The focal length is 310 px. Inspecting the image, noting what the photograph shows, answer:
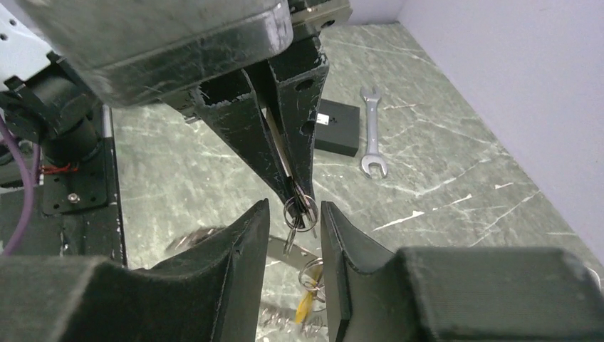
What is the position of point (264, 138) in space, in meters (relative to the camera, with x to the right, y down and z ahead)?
(-0.020, -0.014, 0.142)

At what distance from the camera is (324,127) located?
53.0cm

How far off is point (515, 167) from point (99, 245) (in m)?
0.72

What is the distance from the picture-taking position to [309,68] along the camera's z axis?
0.382 feet

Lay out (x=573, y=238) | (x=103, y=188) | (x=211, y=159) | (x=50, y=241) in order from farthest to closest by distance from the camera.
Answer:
1. (x=573, y=238)
2. (x=211, y=159)
3. (x=103, y=188)
4. (x=50, y=241)

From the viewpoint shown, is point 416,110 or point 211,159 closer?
point 211,159

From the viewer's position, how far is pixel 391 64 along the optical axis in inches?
28.23

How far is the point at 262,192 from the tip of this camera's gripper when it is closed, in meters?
0.32

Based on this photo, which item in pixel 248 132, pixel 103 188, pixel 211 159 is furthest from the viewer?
pixel 211 159

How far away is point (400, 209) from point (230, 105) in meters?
0.43

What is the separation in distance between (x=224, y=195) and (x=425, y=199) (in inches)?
12.98

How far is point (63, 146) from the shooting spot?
385 mm

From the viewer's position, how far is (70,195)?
392 millimetres

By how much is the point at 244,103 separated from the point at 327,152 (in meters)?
0.42

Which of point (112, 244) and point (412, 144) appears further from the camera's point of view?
point (412, 144)

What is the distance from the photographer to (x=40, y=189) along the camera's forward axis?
39.4 cm

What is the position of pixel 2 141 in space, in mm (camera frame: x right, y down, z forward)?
(-384, -35, 385)

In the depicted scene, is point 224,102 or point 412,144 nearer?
point 224,102

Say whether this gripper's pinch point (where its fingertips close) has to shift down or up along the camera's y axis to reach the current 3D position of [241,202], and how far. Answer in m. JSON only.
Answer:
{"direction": "down", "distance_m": 0.029}

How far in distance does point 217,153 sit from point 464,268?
48.3 centimetres

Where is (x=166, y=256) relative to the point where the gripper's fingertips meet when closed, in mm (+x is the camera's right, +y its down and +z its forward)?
(-173, 91, 239)

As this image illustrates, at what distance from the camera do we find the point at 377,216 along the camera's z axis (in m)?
0.48

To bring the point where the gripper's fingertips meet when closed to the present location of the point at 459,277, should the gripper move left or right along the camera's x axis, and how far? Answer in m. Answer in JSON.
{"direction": "right", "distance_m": 0.021}

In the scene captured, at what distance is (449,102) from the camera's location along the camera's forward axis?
684mm

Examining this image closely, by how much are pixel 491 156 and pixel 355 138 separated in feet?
0.98

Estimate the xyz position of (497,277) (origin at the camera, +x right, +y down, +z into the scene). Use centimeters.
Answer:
(2.0, 1.1, 3.2)

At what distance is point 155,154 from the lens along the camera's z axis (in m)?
0.47
